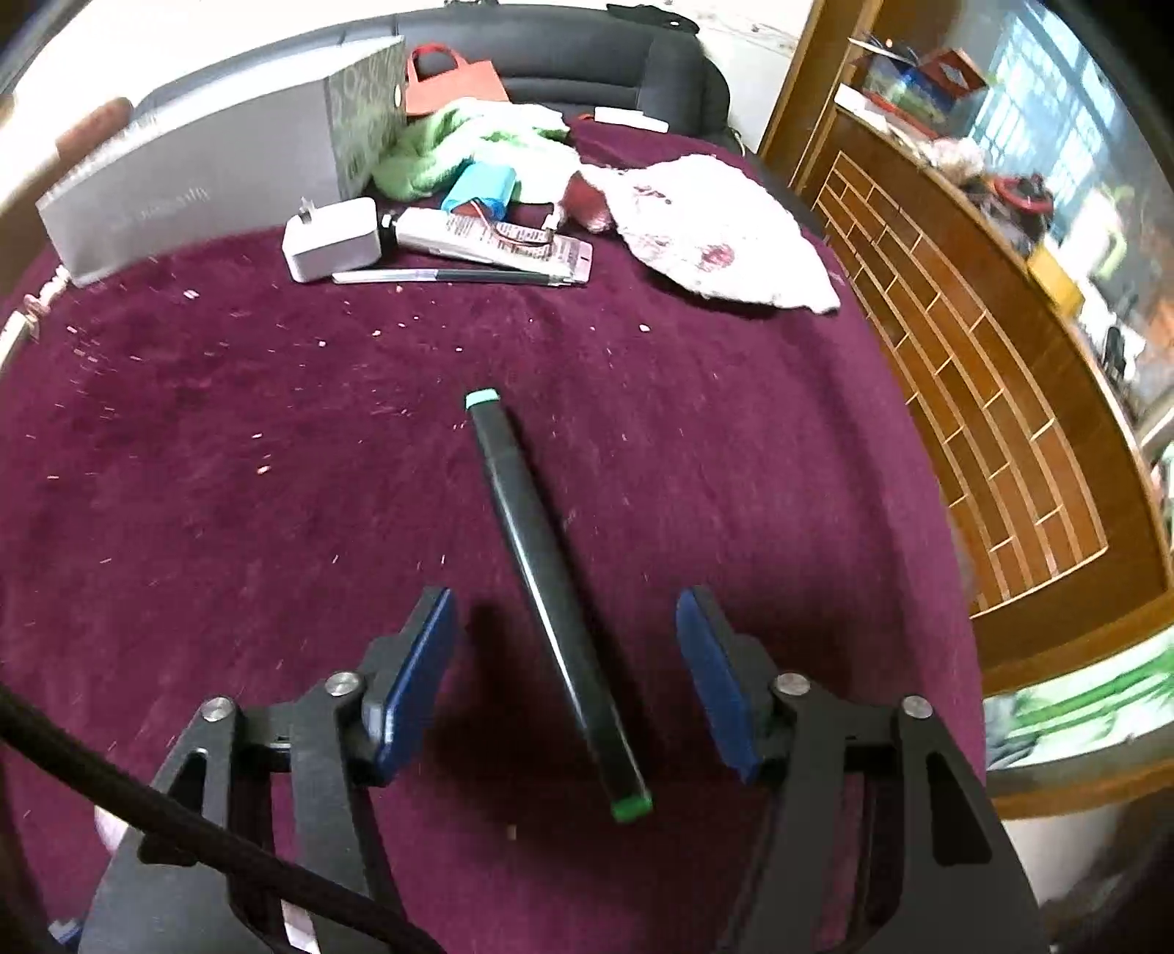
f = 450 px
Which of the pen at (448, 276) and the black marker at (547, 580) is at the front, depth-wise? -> The black marker
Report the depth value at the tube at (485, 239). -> ~20.2 cm
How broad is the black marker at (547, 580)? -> ~1.3 cm
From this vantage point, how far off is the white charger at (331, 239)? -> ~17.7 cm
